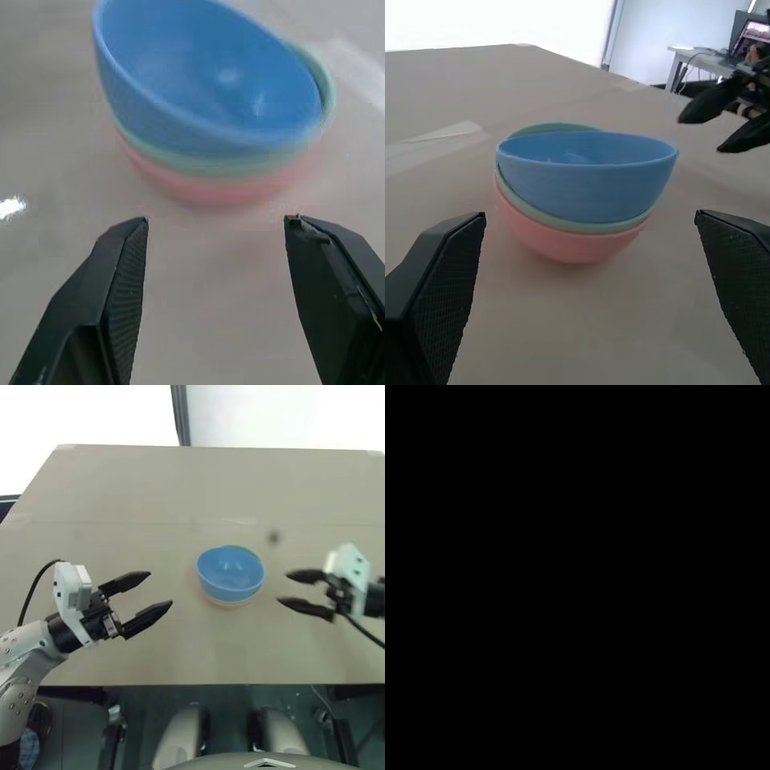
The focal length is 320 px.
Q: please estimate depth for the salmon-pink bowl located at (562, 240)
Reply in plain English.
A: The distance from the camera to the salmon-pink bowl located at (562, 240) comes out to 20.7cm.
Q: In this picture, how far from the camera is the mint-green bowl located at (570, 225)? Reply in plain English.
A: The estimated depth of the mint-green bowl located at (570, 225) from the camera is 20.0cm.
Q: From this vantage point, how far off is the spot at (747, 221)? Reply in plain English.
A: From the viewpoint of this photo, the spot at (747, 221) is 8.3cm away.
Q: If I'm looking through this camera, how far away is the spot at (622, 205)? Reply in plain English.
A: The distance from the camera to the spot at (622, 205) comes out to 19.9cm.
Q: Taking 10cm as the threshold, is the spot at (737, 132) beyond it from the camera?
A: Yes
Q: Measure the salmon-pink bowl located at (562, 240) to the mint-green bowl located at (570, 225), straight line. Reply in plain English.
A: The vector from the salmon-pink bowl located at (562, 240) to the mint-green bowl located at (570, 225) has a length of 1.4cm.
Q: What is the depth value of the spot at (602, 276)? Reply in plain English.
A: From where the picture was taken, the spot at (602, 276) is about 24.9cm away.
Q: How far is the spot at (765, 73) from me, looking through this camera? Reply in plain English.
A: The spot at (765, 73) appears at a camera distance of 30.0cm.
